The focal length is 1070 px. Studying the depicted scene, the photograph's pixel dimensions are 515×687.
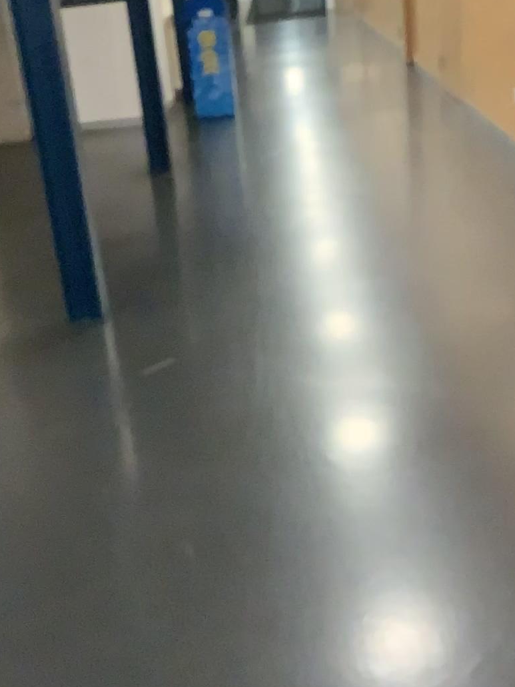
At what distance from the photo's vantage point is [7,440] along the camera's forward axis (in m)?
3.42

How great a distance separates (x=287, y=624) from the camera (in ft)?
7.69

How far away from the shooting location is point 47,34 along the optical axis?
4125 mm

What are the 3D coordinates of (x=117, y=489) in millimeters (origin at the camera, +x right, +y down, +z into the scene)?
(-393, 411, 3015)

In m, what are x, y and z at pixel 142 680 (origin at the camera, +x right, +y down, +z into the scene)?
(-0.24, 0.69, 2.21)

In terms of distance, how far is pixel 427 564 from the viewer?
8.23ft

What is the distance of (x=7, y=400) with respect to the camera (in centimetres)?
373

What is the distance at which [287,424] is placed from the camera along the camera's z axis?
3311mm

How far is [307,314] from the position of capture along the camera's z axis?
4236 mm

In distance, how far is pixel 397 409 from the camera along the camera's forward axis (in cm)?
334

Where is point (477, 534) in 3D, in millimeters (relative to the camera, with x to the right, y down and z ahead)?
(533, 464, 2612)

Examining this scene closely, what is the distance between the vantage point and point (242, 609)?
2413 mm
